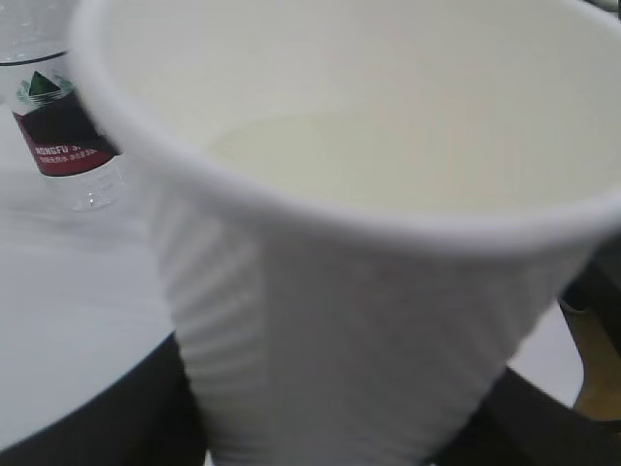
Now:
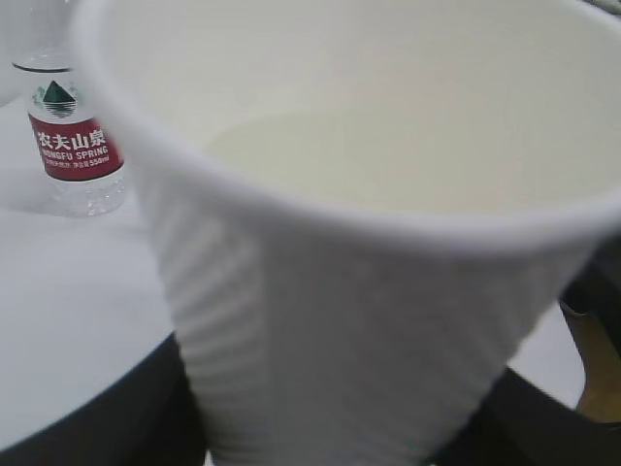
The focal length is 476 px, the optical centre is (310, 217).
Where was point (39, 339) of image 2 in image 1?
[35, 337]
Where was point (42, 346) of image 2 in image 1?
[38, 344]
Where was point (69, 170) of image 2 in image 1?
[64, 164]
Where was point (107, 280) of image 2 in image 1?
[104, 277]
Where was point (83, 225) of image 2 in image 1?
[80, 222]
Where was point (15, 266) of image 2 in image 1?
[10, 263]
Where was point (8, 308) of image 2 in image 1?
[4, 305]
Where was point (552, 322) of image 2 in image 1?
[552, 321]
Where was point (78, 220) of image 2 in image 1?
[74, 217]
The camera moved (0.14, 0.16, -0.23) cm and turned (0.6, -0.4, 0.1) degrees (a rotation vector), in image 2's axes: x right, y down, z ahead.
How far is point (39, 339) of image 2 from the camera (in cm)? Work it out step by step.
Same point in image 1: (35, 337)
Lens distortion: small
Without the rotation = (35, 337) rotated by (-0.6, 0.4, -0.1) degrees = (39, 342)
Disparity in y = 342 - 339 = 3 px, too small to triangulate
Depth: about 29.5 cm
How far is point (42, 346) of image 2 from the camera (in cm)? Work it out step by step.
Same point in image 1: (38, 344)
Lens distortion: small
Without the rotation = (38, 344) rotated by (-0.6, 0.4, -0.1) degrees = (42, 349)
Disparity in y = 349 - 346 = 3 px, too small to triangulate
Depth: about 29.1 cm
